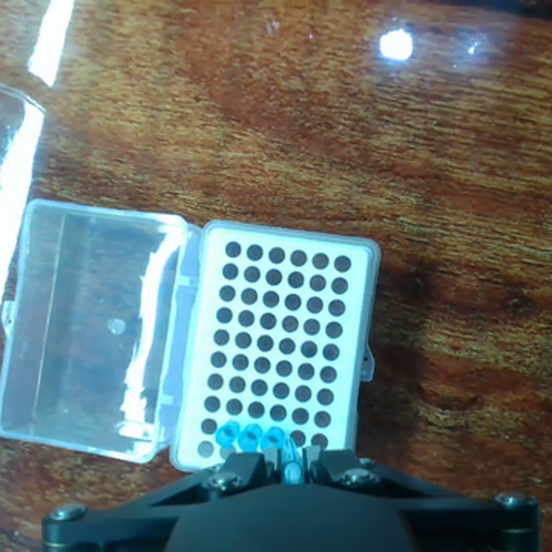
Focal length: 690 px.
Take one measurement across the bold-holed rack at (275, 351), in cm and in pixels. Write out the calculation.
Actual size: about 20.1 cm
Edges: (4, 322), (373, 365)
Size in the image = sqrt((373 - 4)^2 + (365 - 322)^2) = 371 px
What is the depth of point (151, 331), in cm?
38.3
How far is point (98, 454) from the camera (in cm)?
37.9
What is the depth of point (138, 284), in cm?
38.4
